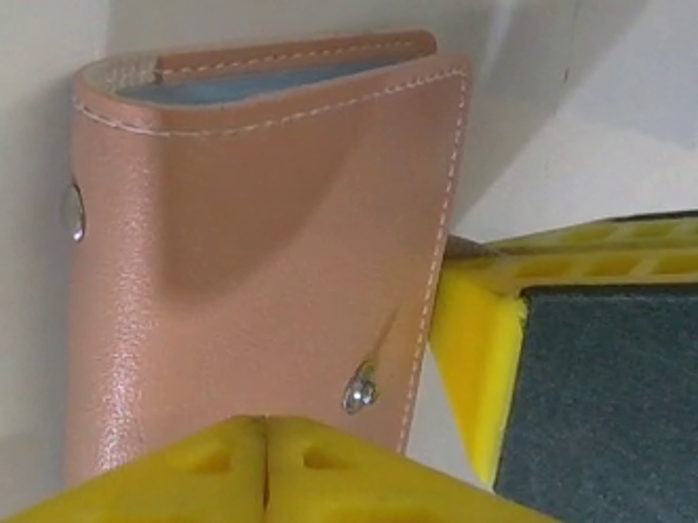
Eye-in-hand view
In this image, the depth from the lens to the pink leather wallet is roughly 10 centimeters.
